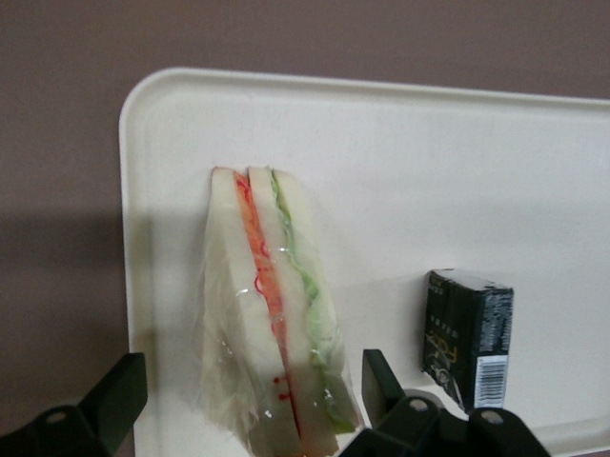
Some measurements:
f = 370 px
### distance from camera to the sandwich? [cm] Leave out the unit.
16

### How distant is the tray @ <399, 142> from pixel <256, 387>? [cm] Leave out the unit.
18

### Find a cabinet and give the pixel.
not in frame

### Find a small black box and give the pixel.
<467, 334>

